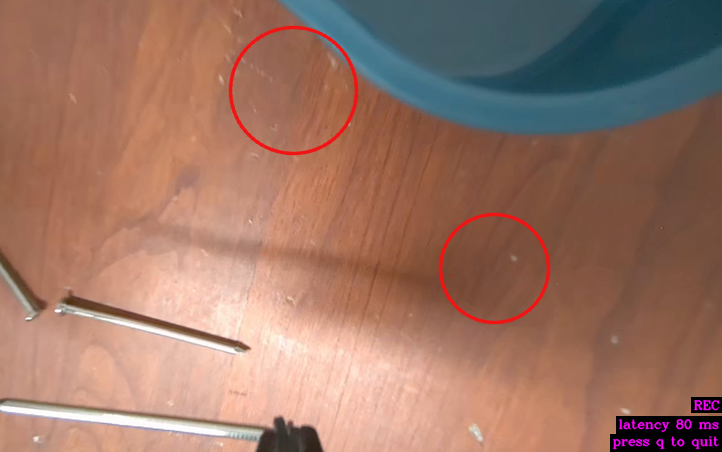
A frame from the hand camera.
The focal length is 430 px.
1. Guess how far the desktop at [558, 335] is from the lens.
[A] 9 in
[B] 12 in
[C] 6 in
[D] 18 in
C
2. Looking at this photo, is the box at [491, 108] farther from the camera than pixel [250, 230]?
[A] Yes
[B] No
B
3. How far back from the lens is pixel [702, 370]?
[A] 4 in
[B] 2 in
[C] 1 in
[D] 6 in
D
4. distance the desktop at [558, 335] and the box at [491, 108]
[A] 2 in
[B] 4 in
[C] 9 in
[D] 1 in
B
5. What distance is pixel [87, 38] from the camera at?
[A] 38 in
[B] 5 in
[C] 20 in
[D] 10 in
B
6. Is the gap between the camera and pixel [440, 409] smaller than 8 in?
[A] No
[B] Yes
B
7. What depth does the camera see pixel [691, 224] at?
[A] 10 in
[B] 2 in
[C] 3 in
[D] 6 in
D
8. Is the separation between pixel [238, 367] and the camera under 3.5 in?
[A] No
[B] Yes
A
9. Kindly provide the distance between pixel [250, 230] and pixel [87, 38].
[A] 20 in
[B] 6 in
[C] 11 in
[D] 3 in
D
